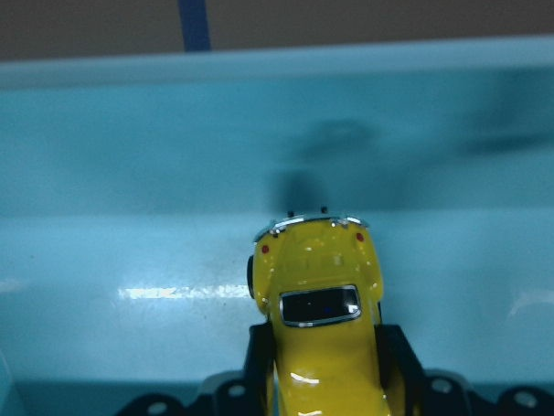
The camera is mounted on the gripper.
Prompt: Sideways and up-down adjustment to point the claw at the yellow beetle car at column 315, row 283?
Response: Left by 0.005 metres; up by 0.031 metres.

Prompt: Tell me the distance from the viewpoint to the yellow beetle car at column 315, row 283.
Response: 0.144 metres.

